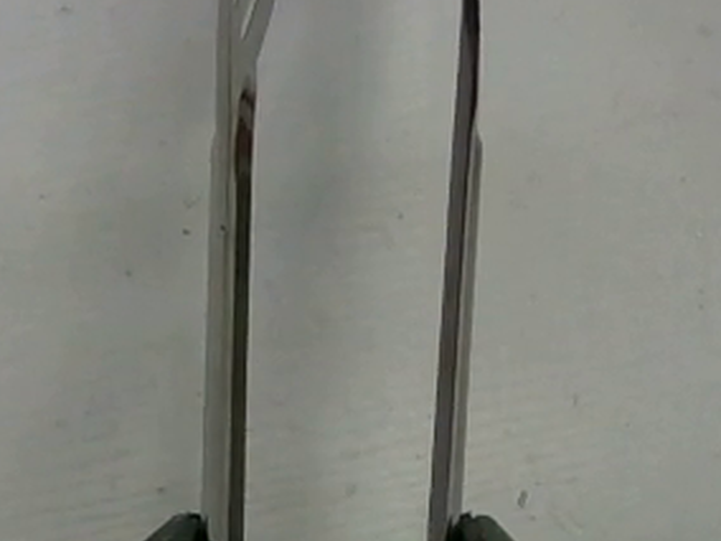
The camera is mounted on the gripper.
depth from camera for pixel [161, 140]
Close to 23 cm.
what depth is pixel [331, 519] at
The camera is 20 cm from pixel [331, 519].
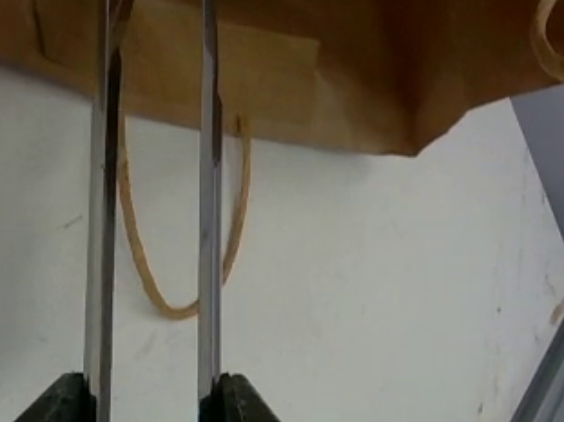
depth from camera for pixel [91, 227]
Close to 27 cm.
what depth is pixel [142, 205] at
The camera is 29 cm from pixel [142, 205].
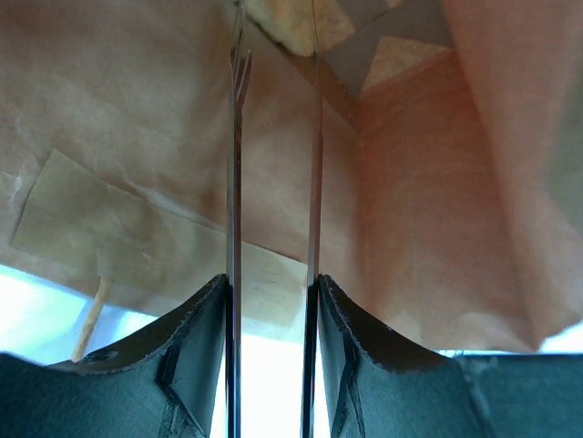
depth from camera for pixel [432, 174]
Close to 28 cm.
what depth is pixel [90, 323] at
The camera is 15 cm from pixel [90, 323].
